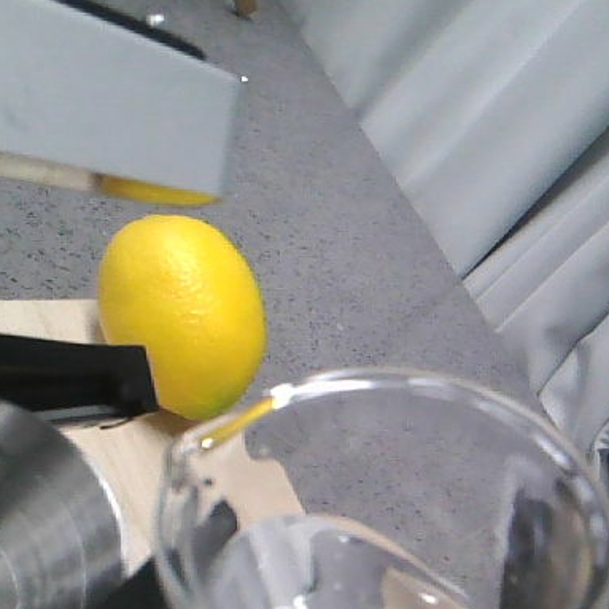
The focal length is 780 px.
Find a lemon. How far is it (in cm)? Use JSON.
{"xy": [178, 293], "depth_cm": 29.4}
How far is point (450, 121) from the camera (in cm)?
68.7
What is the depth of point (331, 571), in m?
0.112
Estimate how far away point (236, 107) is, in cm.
13.0
